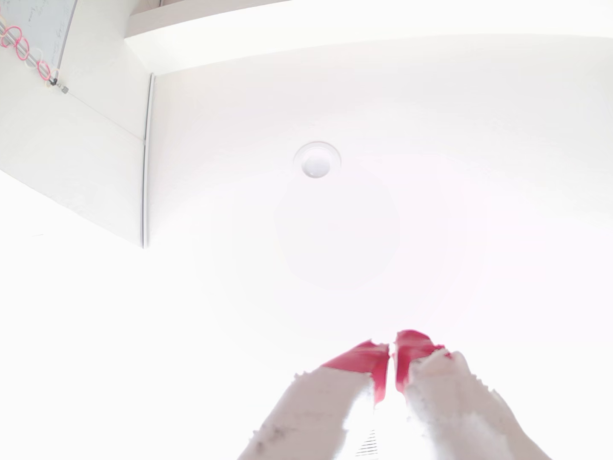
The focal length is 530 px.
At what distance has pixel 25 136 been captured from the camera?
493 mm

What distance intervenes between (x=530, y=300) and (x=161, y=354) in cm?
51.0

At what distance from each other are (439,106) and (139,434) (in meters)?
0.65

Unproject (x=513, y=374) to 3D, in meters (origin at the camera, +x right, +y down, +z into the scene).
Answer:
(0.266, 0.189, 0.621)

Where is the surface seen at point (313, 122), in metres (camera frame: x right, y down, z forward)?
(0.008, -0.156, 0.749)

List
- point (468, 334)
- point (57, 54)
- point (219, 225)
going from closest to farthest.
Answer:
1. point (57, 54)
2. point (468, 334)
3. point (219, 225)

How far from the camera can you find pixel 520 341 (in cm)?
62.9

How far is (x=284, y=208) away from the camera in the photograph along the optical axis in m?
0.72

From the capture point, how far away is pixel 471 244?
2.200ft

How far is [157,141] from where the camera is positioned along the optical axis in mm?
781

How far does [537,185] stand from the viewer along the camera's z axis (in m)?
0.68

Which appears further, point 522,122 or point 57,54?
point 522,122

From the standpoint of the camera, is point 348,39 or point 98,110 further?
point 348,39

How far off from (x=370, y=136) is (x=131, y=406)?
0.52m

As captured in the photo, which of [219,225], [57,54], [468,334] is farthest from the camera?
[219,225]

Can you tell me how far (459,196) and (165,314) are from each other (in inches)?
17.24

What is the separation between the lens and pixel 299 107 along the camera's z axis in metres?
0.76

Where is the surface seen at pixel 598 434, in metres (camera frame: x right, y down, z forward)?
(0.398, 0.285, 0.578)

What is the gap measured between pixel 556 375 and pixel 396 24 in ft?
1.84

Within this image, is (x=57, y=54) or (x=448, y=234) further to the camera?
(x=448, y=234)

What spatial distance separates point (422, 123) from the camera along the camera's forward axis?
0.72m

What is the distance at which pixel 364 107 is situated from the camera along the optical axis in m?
0.74

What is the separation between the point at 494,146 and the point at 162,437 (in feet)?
2.07
